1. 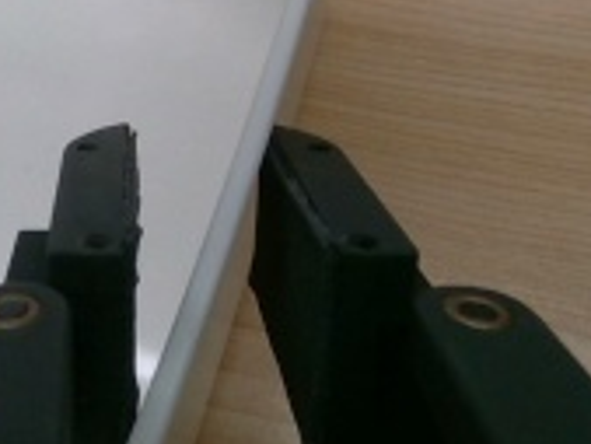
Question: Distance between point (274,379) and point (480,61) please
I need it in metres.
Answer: 0.101

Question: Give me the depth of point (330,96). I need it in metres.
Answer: 0.205

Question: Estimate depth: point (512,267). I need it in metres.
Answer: 0.182

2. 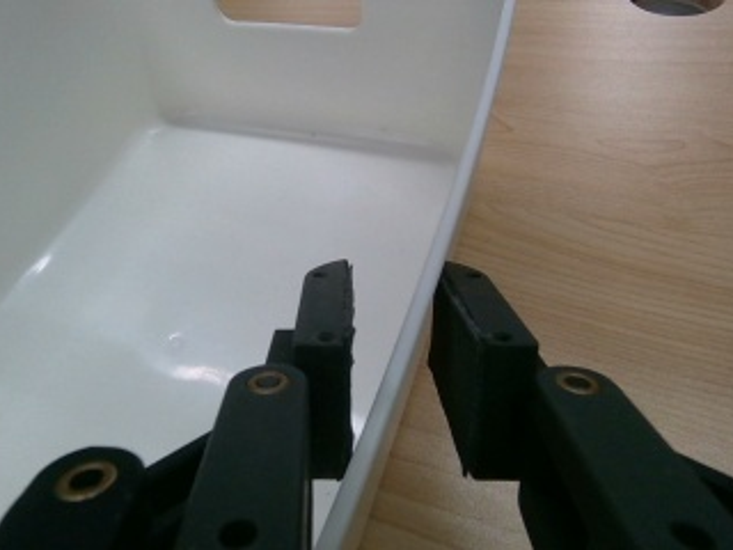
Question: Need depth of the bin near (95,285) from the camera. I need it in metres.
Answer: 0.214

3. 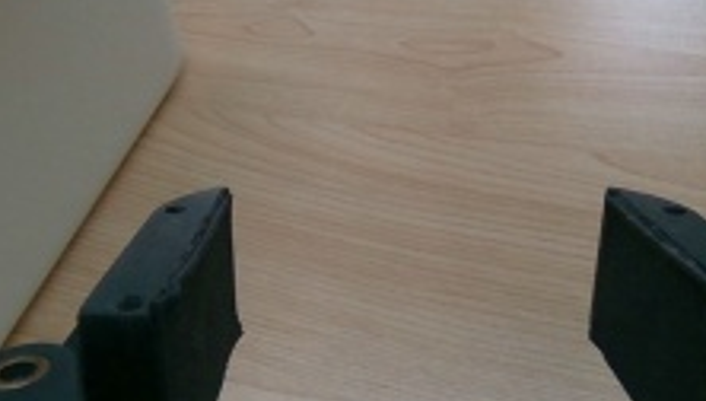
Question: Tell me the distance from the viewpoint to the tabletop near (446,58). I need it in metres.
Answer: 0.266

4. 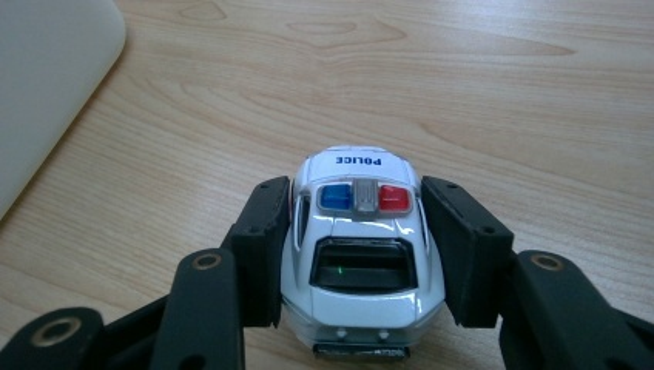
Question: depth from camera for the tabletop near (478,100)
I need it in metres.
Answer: 0.139

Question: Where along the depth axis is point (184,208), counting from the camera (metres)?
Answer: 0.137

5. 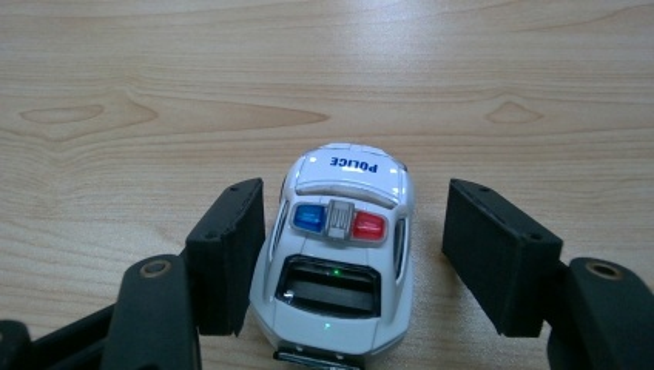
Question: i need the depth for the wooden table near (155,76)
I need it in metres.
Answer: 0.151

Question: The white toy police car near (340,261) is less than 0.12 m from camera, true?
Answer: yes

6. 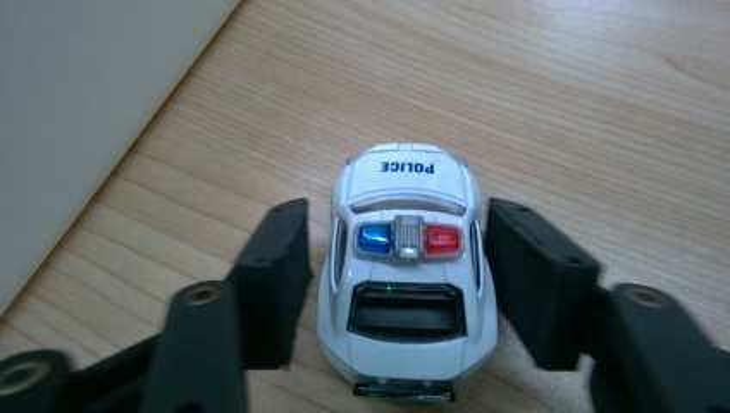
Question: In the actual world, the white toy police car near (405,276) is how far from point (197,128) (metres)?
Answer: 0.099

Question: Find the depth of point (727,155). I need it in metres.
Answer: 0.116

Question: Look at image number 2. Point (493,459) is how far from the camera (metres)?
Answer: 0.079

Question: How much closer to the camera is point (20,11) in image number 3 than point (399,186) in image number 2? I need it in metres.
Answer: 0.050

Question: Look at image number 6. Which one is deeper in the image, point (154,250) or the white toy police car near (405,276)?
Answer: point (154,250)

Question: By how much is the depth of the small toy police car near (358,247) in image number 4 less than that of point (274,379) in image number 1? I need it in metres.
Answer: 0.096

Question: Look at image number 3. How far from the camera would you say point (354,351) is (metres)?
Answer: 0.193

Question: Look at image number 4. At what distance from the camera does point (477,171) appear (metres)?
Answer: 0.126

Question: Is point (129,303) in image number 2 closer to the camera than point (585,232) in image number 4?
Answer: no

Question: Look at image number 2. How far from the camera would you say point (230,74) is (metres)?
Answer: 0.247

